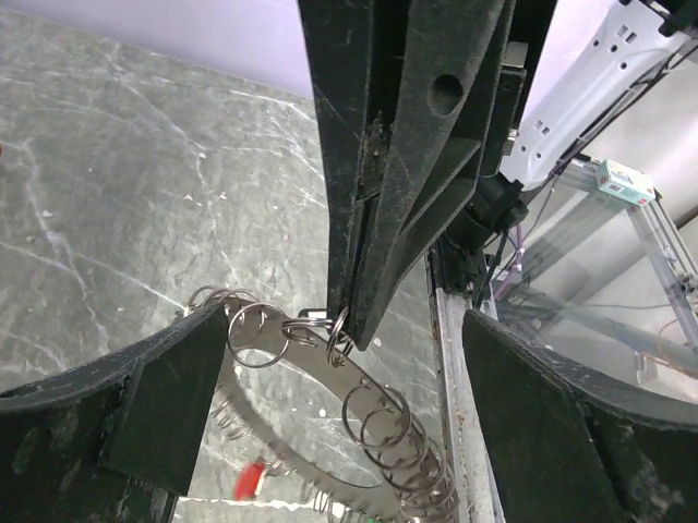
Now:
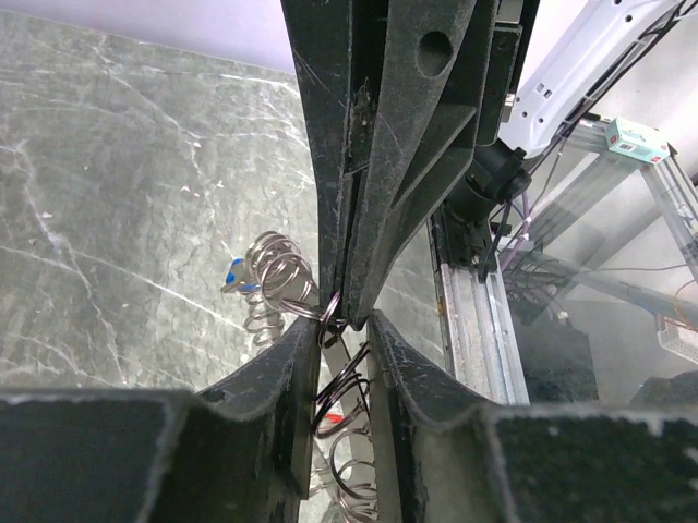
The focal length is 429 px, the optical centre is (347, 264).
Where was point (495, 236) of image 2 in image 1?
[490, 265]
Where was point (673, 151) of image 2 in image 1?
[658, 196]
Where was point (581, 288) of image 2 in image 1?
[566, 323]
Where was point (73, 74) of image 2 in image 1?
[84, 79]
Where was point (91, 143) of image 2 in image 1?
[97, 146]
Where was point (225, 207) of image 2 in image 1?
[226, 218]
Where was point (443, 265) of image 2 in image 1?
[438, 289]
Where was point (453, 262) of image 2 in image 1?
[448, 287]
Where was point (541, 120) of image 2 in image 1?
[539, 155]
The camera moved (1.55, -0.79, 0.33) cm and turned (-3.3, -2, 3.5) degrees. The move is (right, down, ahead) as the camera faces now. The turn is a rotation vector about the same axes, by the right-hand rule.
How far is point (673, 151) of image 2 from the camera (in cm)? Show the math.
Same point in image 1: (658, 196)
Lens distortion: small
Corrected for the turn = (658, 196) rotated by (3.3, 2, -3.5) degrees = (680, 148)
Disparity in x = 680 - 673 = 7 px, too small to triangulate
Estimated depth ≈ 89.7 cm
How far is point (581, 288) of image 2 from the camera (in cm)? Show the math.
Same point in image 1: (566, 323)
Lens distortion: small
Corrected for the turn = (566, 323) rotated by (3.3, 2, -3.5) degrees = (586, 285)
Disparity in x = 586 - 581 = 5 px, too small to triangulate
Estimated depth ≈ 63.3 cm
